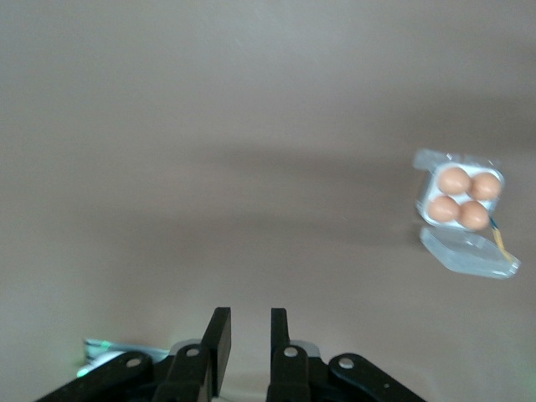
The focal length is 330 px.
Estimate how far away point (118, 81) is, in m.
0.462
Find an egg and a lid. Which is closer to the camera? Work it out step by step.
Egg: at (473, 213), depth ≈ 47.3 cm
Lid: at (462, 257), depth ≈ 42.1 cm
Depths: 42.1 < 47.3
Closer: lid
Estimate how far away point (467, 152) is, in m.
0.490
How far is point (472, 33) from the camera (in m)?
0.432
